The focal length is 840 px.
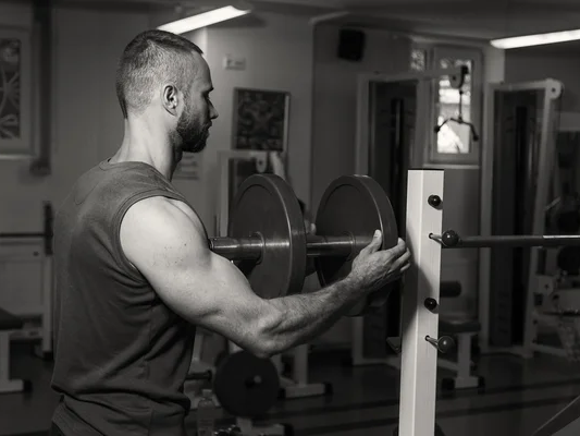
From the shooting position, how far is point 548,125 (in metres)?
5.28

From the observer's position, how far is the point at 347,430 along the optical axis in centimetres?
371

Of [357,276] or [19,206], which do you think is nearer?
[357,276]

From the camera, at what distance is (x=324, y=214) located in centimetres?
176

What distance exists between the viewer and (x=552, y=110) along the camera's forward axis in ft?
17.3

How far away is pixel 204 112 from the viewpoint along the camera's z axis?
4.67 ft

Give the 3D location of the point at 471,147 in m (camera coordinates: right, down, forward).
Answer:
(1.22, -0.47, 5.63)

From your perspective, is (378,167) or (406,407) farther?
(378,167)

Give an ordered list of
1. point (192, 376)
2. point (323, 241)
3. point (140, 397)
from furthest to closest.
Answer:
point (192, 376), point (323, 241), point (140, 397)

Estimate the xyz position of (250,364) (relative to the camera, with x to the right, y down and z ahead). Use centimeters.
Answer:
(-17, 62, 356)

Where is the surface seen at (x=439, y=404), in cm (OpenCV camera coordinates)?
(77, 96, 432)

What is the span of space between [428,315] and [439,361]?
3.51 meters

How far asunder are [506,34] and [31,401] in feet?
13.0

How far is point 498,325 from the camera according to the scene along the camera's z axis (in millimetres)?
5564

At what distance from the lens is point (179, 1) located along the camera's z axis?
16.4ft

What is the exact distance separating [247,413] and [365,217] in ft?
6.98

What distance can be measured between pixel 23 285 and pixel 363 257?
4.15 meters

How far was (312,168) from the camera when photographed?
17.8 feet

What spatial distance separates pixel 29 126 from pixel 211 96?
1133 mm

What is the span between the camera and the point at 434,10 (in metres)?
5.70

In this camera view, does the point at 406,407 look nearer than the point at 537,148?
Yes

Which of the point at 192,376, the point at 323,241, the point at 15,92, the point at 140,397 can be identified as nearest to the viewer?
the point at 140,397

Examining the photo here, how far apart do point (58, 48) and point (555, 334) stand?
12.1 feet
